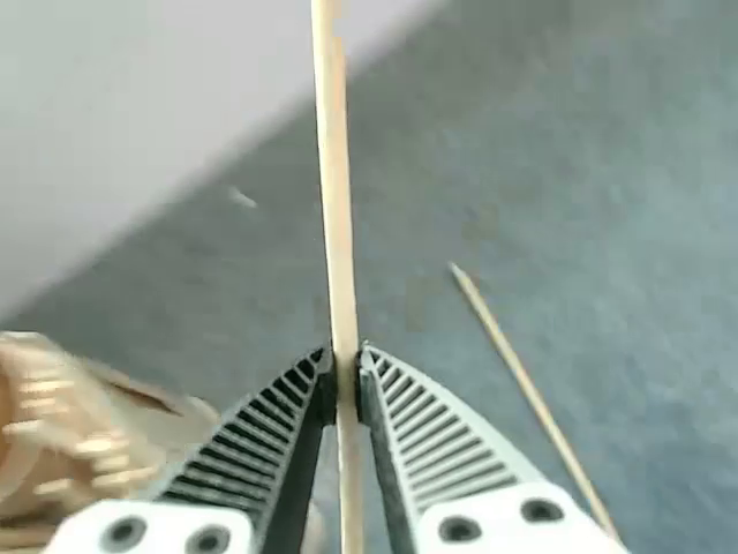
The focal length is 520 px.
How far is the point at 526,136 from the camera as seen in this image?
1.340 feet

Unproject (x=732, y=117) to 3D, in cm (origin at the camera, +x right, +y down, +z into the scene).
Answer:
(26.3, -11.5, 37.7)

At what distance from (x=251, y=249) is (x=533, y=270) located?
220 mm

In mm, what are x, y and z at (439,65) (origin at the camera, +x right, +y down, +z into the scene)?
(61, -181, 451)

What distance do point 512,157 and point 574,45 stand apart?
115 mm

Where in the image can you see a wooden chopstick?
(336, 208)

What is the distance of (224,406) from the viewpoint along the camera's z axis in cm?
37.9

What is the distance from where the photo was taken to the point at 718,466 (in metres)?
0.299

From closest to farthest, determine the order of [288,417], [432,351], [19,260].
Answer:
[288,417] → [432,351] → [19,260]

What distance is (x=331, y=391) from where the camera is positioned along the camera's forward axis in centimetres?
12.9

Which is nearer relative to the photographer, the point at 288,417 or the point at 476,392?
the point at 288,417

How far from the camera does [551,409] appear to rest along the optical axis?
1.084ft

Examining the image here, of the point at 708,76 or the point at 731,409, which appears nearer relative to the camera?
the point at 731,409

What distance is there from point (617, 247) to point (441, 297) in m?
0.125

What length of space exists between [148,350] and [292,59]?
0.259 meters

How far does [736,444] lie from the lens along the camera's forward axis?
30.2 centimetres

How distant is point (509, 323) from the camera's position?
35.7 centimetres

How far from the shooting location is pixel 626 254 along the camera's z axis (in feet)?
1.173
